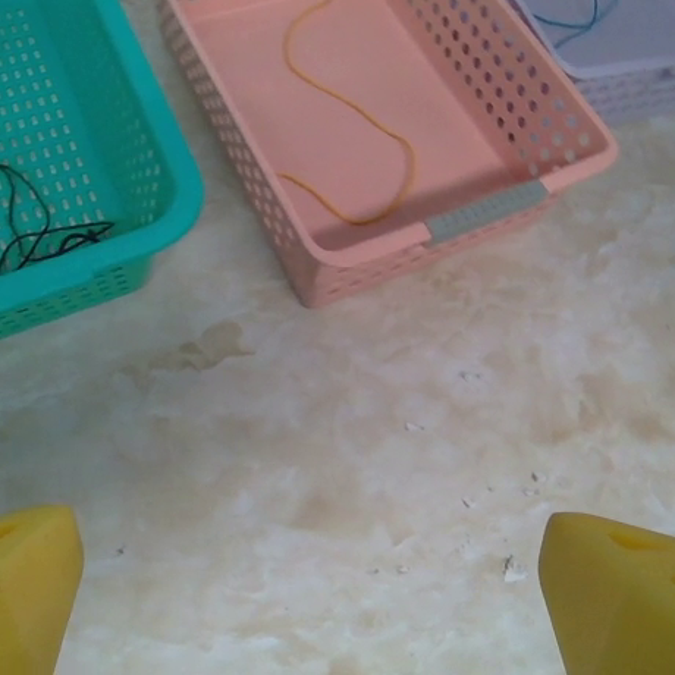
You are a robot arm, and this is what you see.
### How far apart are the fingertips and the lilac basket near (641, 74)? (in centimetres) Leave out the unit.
42.1

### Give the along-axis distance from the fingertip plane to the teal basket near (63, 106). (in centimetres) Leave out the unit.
36.3

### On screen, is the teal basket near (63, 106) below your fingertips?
no

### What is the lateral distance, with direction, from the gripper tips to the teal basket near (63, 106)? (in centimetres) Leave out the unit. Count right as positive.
-17.6

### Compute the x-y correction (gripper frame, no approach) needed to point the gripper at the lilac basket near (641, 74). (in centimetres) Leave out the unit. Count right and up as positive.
[22.2, 5.7]

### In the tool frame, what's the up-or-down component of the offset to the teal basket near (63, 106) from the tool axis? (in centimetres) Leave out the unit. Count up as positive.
3.5

